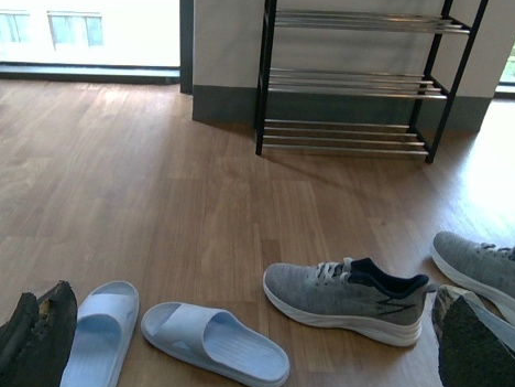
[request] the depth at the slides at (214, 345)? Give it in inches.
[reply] 26.0 inches.
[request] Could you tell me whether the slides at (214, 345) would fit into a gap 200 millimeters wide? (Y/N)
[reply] Y.
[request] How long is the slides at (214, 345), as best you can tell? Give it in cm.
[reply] 24.1 centimeters.
